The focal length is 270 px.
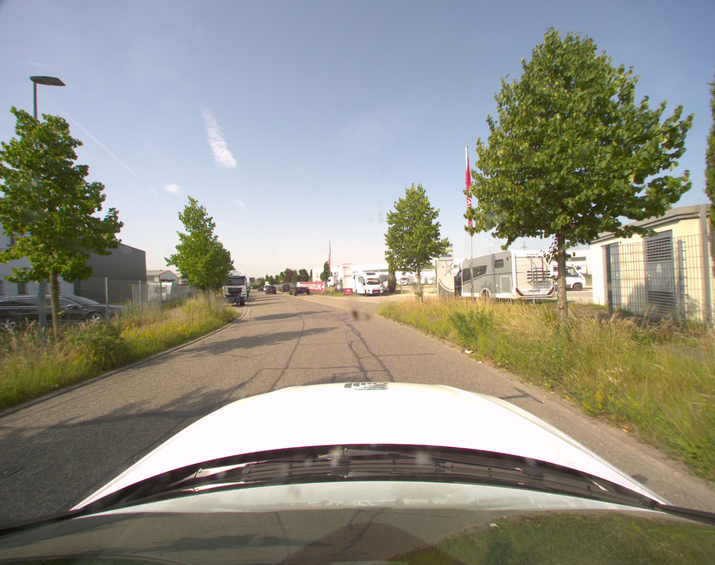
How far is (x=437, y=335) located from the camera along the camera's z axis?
728cm

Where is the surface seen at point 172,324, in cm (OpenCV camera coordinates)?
(-633, 141, 892)

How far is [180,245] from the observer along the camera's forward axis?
38.0 feet

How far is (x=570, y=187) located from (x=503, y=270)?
11.1m

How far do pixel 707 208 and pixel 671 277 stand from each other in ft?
6.28

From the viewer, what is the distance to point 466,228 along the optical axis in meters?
5.78

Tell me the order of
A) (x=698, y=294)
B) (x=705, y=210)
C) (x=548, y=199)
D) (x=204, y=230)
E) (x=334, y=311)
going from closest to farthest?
1. (x=548, y=199)
2. (x=705, y=210)
3. (x=698, y=294)
4. (x=204, y=230)
5. (x=334, y=311)

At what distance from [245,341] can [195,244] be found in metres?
6.32

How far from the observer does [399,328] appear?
9072 mm

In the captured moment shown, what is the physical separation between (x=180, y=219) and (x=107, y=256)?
6.70 m

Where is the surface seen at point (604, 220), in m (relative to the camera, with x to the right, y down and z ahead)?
(3.72, -0.92, 4.11)

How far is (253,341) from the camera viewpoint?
791 centimetres

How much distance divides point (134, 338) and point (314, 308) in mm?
12185

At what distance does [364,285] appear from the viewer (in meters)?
30.8

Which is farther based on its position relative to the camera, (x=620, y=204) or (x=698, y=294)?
(x=698, y=294)

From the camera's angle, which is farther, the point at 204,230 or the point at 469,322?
the point at 204,230

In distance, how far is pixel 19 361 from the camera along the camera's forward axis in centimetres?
477

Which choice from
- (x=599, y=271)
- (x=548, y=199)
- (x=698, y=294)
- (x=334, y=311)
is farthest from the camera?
(x=334, y=311)

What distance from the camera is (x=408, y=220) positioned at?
38.3ft

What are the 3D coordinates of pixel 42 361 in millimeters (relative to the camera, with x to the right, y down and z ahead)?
(-5753, 1430, 4816)

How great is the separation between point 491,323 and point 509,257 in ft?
30.8

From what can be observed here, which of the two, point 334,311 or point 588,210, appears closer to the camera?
point 588,210

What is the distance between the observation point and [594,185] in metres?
3.59
